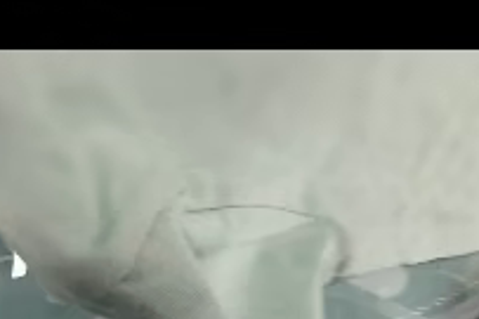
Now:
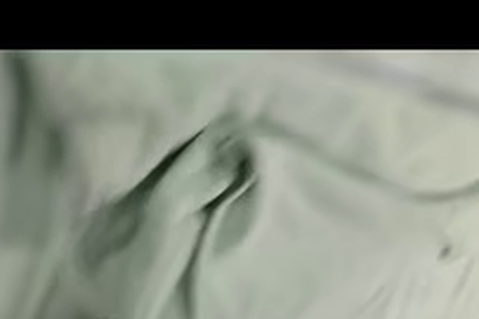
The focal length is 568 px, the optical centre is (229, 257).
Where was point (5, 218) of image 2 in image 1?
out of view
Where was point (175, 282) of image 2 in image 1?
out of view
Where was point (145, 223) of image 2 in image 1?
out of view
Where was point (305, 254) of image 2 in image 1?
out of view
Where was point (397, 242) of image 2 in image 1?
out of view
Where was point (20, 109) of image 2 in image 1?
out of view
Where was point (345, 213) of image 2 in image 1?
out of view
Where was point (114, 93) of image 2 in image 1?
out of view
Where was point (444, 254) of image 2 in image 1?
out of view
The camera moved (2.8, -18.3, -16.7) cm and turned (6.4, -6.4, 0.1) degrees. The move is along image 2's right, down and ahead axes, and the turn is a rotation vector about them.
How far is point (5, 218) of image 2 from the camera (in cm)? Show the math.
Same point in image 1: out of view, so can't triangulate
Depth by eye ~ 19.7 cm
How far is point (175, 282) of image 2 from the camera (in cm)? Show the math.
Same point in image 1: out of view, so can't triangulate
Depth by eye ~ 25.8 cm
